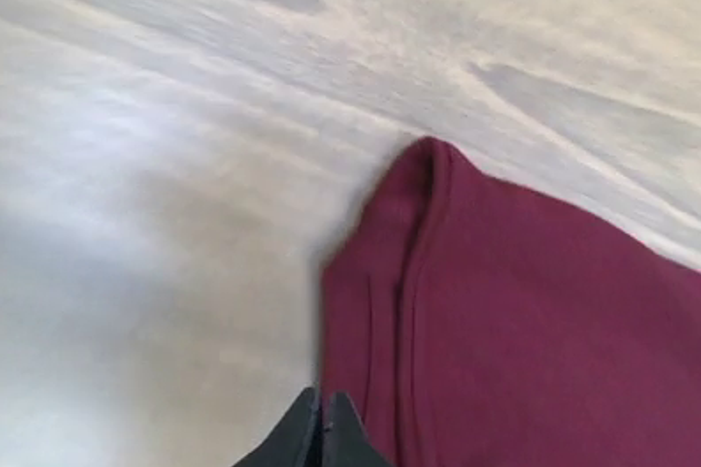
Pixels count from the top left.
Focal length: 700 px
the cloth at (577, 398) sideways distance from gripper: 3.3 in to the right.
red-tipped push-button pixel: Not visible.
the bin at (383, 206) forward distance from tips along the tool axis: Not in view.
